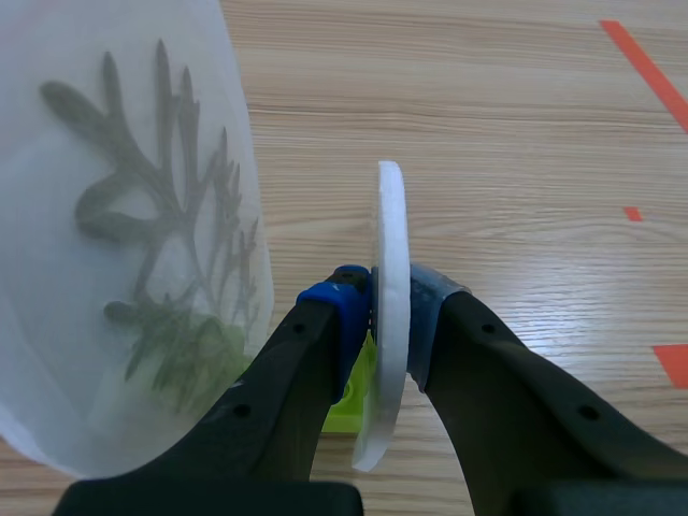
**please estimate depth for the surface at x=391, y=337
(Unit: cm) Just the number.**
11.1

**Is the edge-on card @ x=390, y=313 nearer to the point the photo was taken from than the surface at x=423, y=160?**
yes

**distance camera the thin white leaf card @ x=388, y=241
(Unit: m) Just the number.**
0.116

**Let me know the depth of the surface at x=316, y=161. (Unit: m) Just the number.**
0.236

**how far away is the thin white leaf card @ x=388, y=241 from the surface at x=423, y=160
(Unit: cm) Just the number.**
14.3

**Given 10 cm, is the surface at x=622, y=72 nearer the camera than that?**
no

